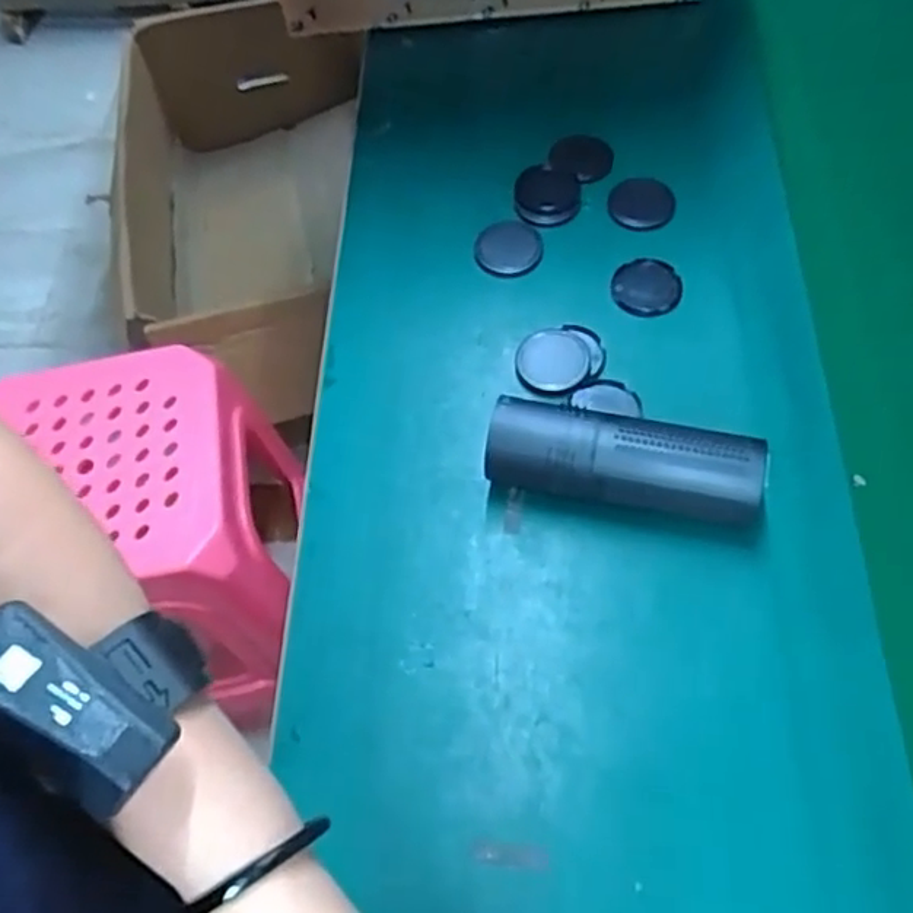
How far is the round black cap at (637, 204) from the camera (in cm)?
66.7
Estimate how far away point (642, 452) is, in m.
0.50
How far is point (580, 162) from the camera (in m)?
0.69
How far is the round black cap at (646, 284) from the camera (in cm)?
62.7
